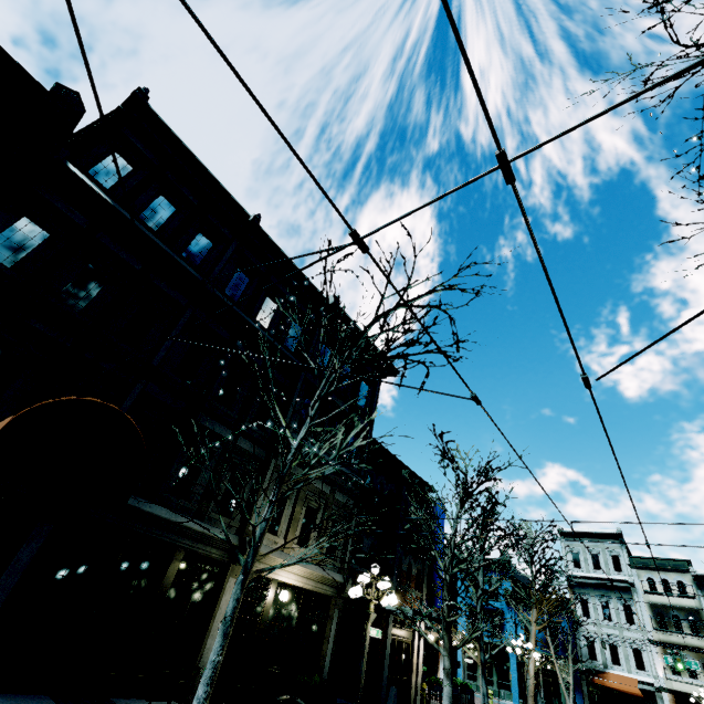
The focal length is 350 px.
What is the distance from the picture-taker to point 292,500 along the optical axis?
12.9 meters

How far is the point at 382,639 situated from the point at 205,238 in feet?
59.1

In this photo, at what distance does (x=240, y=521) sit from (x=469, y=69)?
12.4 meters

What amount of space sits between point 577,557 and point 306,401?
35564 mm

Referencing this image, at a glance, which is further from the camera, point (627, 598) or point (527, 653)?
point (627, 598)

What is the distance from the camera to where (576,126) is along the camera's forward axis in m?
2.27

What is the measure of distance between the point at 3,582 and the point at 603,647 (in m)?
32.1

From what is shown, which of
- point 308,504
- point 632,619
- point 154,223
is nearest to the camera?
point 154,223

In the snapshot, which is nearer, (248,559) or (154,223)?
(248,559)

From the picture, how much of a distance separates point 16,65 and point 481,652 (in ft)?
83.1

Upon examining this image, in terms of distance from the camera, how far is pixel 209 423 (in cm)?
1121

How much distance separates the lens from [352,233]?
3174mm

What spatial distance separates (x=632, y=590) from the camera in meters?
30.7

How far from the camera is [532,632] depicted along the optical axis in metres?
19.3

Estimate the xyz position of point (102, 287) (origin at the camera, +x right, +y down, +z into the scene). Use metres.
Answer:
(-6.93, -1.78, 9.77)

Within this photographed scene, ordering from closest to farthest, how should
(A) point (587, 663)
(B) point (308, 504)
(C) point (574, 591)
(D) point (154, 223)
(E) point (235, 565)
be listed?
(E) point (235, 565) → (D) point (154, 223) → (B) point (308, 504) → (A) point (587, 663) → (C) point (574, 591)

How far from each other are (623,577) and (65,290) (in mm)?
44170

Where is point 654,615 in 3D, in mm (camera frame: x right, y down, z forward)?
(24973, 21735, 29285)

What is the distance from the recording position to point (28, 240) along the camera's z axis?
28.6ft

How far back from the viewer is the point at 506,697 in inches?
1231

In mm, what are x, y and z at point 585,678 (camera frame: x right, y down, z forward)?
(19228, 26957, 29308)

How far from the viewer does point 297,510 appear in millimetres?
12721

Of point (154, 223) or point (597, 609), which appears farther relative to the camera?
point (597, 609)
